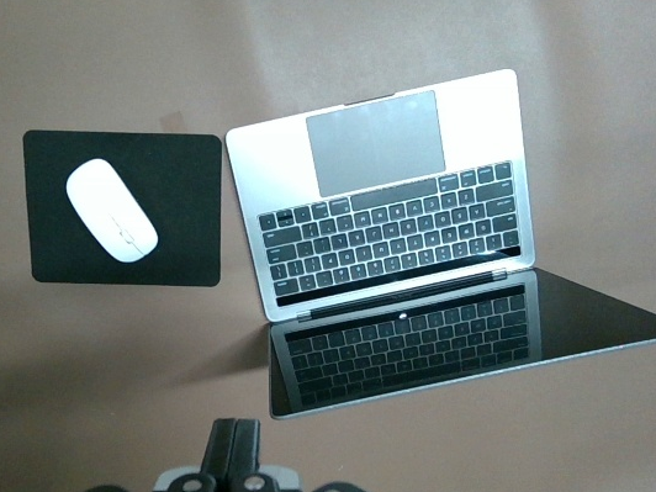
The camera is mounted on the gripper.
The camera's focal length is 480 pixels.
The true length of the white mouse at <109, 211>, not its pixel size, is 0.110 meters.
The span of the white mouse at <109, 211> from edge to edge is 0.055 meters.
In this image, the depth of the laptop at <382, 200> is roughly 0.504 meters.
